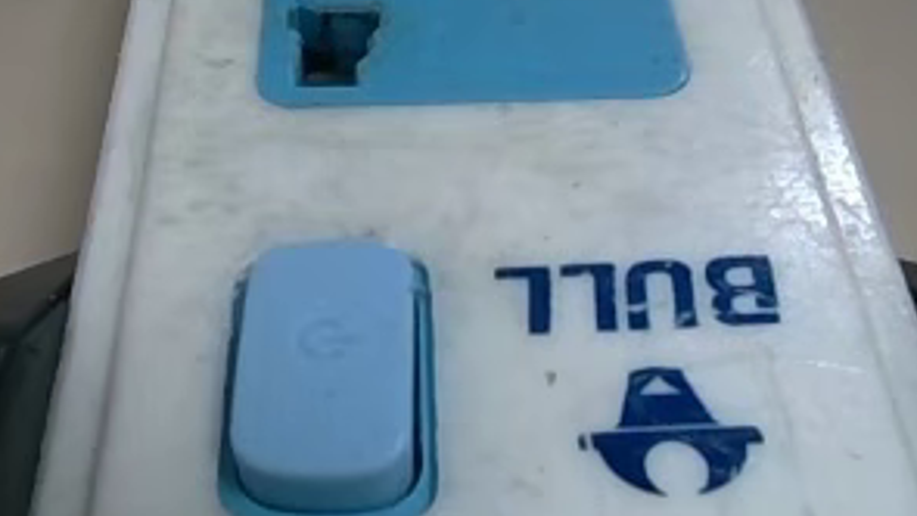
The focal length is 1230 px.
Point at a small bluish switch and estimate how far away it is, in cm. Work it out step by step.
Pixel: (327, 324)
Edge pixels: (231, 379), (421, 379)
Apparent size = 421 - 231 = 190 px
True size ~ 1.1 cm
Distance from the camera = focal length * true size / apparent size = 1230 * 1.1 / 190 = 7.1 cm
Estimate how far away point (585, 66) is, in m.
0.094
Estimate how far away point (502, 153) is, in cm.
8.8
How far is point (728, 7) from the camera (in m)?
0.099
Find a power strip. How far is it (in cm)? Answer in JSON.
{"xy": [508, 486], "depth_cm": 7.0}
